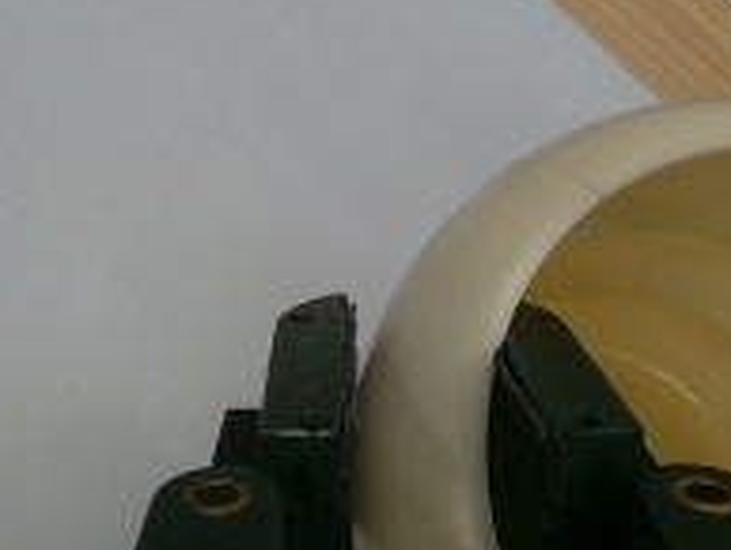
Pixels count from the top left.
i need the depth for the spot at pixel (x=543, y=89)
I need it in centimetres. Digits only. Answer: 25.4
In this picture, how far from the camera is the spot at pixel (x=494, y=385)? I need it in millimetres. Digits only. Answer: 89
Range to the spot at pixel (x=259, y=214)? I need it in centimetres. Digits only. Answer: 20.9
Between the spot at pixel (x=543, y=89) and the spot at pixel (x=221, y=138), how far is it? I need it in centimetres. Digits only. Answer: 10.1
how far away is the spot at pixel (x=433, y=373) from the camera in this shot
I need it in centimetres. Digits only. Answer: 9.0
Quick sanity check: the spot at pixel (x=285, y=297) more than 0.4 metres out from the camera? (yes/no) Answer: no
